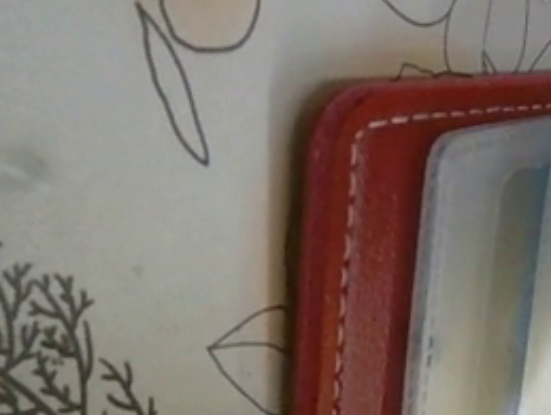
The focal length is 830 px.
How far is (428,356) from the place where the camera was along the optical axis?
0.088 metres

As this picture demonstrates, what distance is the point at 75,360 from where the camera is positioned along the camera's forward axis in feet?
0.212

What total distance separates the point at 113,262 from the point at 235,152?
0.046ft

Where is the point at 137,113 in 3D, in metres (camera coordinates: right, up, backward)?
(-0.010, 0.007, -0.064)

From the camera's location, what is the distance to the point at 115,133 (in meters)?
0.063

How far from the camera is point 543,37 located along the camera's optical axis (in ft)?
0.326

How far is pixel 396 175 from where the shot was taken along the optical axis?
0.259 feet

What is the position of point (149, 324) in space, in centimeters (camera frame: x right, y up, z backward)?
(-1.0, -1.0, -6.9)

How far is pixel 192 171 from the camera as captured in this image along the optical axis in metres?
0.069

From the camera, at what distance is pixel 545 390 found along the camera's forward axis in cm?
10.8

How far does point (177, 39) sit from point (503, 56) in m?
0.044

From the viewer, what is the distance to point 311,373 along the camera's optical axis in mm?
80

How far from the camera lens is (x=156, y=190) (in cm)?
6.7

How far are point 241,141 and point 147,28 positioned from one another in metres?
0.013

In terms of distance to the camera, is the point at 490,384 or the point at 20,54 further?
the point at 490,384

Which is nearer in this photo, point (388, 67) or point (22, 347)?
point (22, 347)

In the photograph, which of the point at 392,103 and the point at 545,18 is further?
the point at 545,18

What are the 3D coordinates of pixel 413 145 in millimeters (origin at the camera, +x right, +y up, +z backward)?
(13, 6, -80)

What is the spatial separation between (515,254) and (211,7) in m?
0.048
